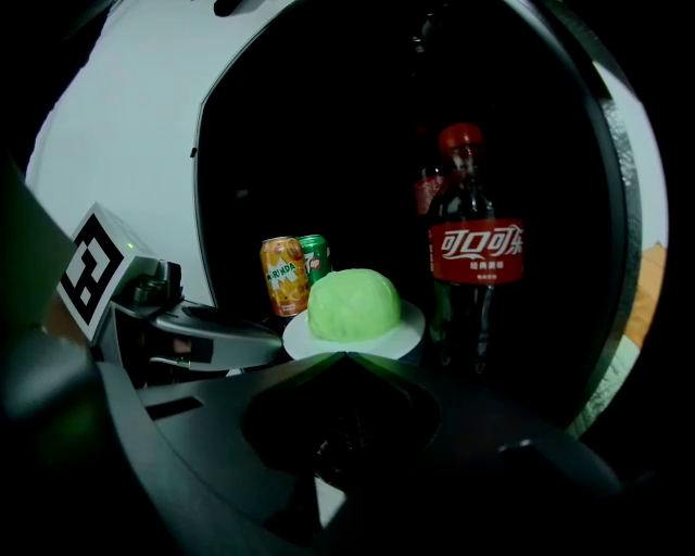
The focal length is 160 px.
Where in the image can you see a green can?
(314,255)

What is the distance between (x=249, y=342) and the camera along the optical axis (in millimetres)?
132
